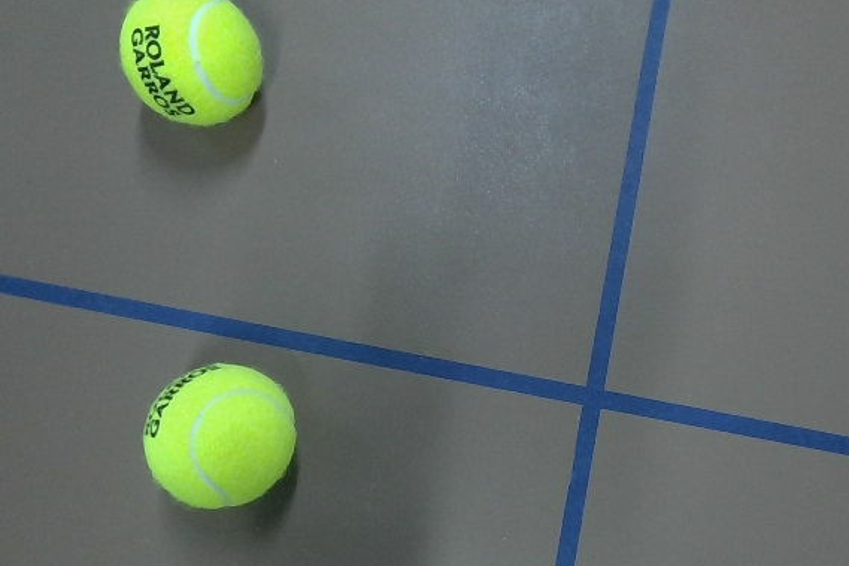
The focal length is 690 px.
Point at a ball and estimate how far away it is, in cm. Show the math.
Position in the image: (220, 426)
Edge pixels: (143, 436), (294, 436)
Apparent size = 294 − 143 = 151 px
Actual size ≈ 6.6 cm
Depth = focal length × actual size / apparent size = 690 × 6.6 / 151 = 30.2 cm
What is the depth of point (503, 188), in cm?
38.8
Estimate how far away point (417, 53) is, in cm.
39.7
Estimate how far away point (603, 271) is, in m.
0.383
